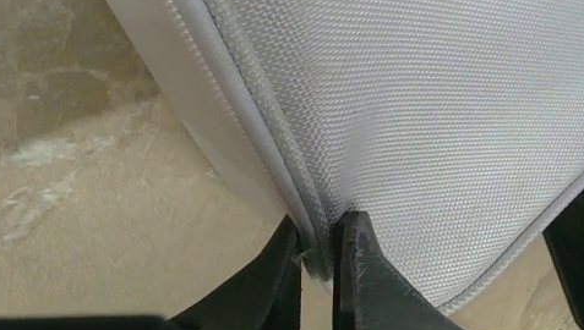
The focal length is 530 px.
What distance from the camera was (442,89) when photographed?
150 millimetres

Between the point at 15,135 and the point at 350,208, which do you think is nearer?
the point at 350,208

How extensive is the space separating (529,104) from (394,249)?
68mm

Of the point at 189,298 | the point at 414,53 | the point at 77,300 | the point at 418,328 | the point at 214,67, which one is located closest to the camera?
the point at 418,328

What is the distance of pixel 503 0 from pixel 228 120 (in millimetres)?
91

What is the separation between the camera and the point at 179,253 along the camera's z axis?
8.67 inches

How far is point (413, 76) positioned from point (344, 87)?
2.3 centimetres

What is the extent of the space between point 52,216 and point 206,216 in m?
0.055

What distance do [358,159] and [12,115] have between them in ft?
0.367

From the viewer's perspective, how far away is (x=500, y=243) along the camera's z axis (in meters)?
0.175

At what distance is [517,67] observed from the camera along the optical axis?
16.1cm

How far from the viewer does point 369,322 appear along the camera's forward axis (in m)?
0.077

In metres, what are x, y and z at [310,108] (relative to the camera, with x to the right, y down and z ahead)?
(0.005, -0.014, 0.130)

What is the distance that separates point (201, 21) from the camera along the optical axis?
11.5cm

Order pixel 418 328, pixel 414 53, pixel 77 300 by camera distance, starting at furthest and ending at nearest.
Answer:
pixel 77 300, pixel 414 53, pixel 418 328

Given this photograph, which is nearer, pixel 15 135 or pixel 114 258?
pixel 15 135

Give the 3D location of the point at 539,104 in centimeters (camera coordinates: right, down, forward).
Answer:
(8.5, -2.1, 17.0)

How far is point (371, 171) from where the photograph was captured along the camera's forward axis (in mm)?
145

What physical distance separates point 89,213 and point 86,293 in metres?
0.032

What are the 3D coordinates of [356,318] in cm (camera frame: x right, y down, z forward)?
(1.0, 2.3, 7.9)

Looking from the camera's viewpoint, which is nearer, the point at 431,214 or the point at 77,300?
the point at 431,214

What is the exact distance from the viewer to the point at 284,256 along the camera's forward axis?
0.113 metres

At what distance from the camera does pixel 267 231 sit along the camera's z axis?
238 millimetres
